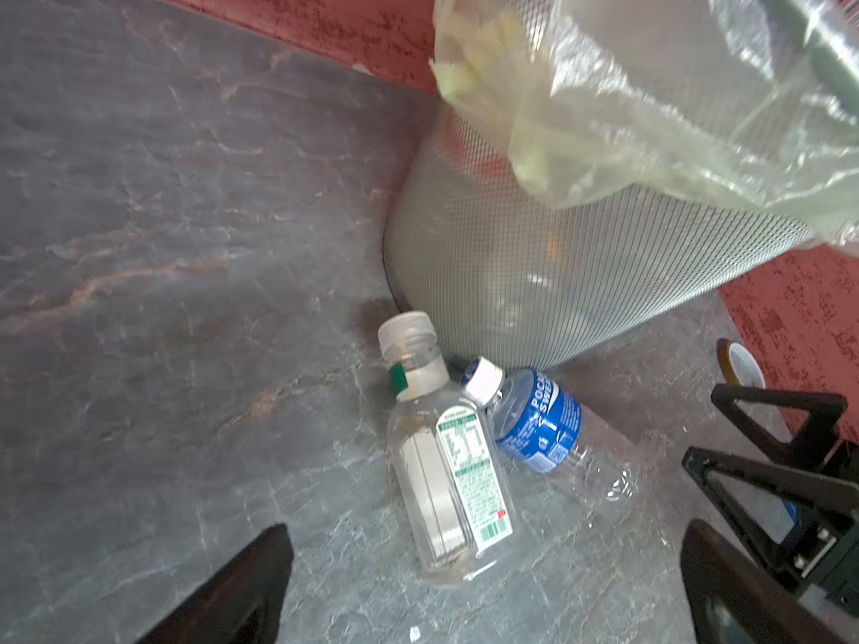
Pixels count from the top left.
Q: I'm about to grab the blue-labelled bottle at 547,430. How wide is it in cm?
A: 5.9 cm
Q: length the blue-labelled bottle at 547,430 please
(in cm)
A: 16.3 cm
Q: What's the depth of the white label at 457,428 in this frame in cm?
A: 25.0 cm
